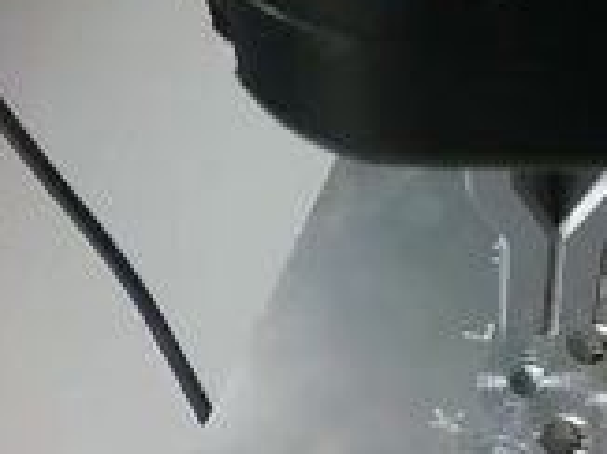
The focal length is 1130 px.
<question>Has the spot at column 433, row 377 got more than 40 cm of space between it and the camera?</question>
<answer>No</answer>
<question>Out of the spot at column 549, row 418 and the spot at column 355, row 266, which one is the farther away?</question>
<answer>The spot at column 355, row 266</answer>
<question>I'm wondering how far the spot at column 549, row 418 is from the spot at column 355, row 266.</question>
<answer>5.9 cm</answer>
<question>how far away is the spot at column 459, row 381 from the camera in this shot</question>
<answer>21.5 cm</answer>
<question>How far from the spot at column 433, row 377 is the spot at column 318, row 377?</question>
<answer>2.4 cm</answer>
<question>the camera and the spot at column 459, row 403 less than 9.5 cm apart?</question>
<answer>No</answer>
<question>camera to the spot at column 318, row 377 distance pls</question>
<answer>22.7 cm</answer>
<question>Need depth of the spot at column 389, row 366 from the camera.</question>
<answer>22.3 cm</answer>
